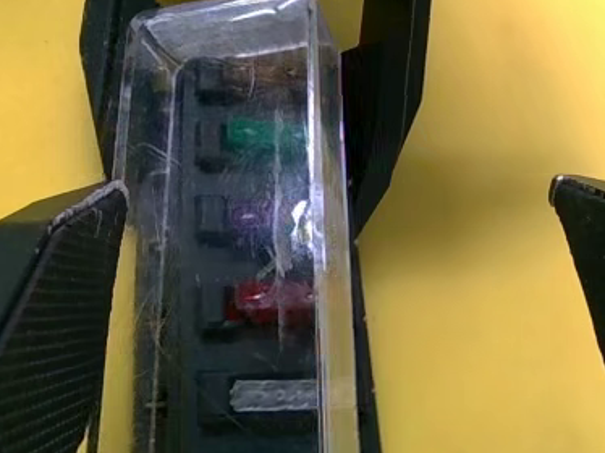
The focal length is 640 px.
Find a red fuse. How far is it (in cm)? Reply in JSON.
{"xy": [261, 301], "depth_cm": 11.2}
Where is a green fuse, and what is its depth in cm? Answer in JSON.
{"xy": [246, 135], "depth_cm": 12.2}
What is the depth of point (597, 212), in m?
0.090
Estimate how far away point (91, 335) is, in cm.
8.6
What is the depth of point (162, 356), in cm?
11.1
